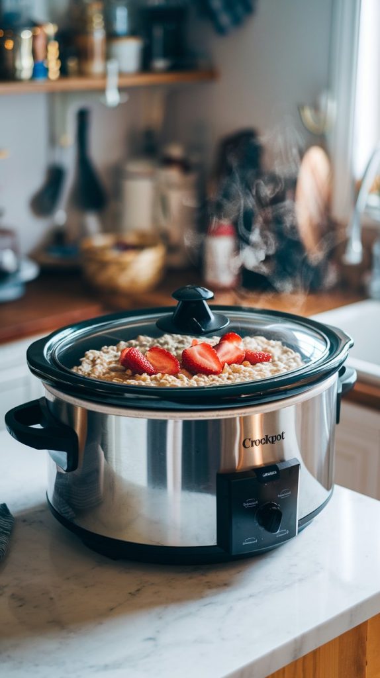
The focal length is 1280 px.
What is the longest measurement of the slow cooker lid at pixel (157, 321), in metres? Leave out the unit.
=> 0.37
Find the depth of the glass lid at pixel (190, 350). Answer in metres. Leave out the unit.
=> 1.43
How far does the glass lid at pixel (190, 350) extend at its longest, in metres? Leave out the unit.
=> 0.37
